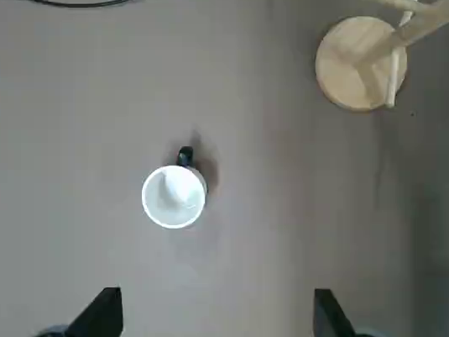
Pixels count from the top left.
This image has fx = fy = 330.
(1) Along the approach axis, how far is the white mug ahead of the jaws (cm)?
Solution: 41.9
(2) lateral offset of the white mug from the gripper fingers (cm)?
Solution: 10.8 to the left
